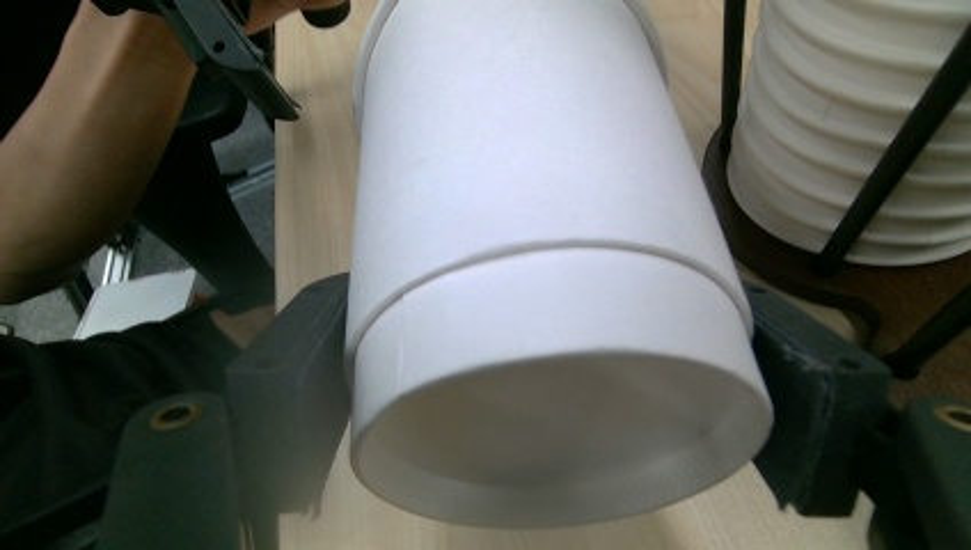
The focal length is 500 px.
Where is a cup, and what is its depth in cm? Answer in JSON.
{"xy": [539, 230], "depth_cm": 5.4}
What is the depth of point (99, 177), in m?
0.260
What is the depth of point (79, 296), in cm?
109.1
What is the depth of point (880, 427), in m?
0.062
